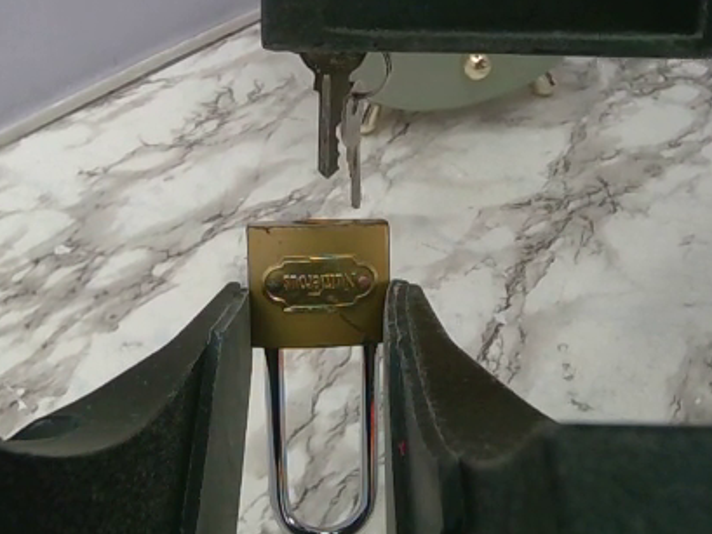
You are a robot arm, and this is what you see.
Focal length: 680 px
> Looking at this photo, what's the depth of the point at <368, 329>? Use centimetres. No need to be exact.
14cm
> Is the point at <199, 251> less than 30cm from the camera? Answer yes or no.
no
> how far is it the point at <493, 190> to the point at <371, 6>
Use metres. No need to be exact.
0.35m
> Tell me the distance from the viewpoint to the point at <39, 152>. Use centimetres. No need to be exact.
52cm
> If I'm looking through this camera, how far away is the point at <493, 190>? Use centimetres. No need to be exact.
46cm
